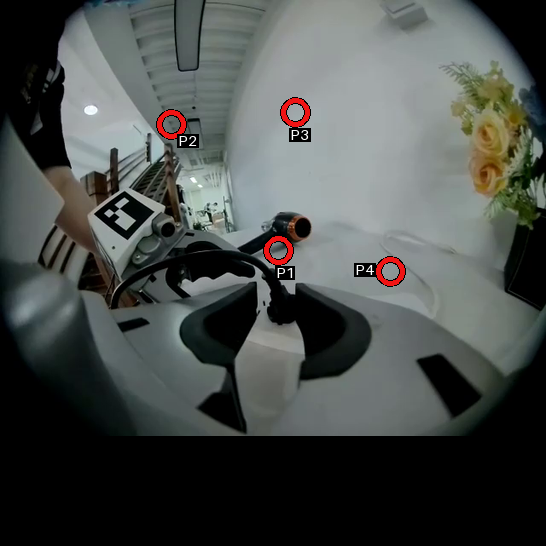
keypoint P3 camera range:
51.1 cm
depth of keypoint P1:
34.7 cm
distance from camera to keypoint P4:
17.4 cm
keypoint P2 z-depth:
183.4 cm
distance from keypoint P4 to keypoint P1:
25.8 cm
